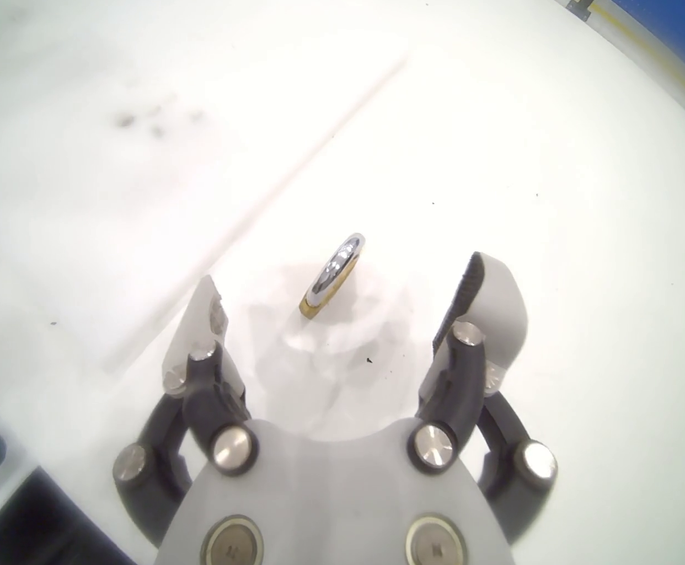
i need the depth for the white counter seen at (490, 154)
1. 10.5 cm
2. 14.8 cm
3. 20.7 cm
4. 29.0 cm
3

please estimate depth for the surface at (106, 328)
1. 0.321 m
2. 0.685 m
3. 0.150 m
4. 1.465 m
3

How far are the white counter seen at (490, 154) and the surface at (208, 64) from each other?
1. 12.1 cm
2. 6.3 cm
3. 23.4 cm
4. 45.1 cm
3

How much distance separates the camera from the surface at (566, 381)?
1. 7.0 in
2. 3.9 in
1

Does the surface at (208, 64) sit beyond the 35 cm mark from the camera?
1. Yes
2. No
2

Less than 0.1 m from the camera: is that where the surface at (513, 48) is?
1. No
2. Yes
1

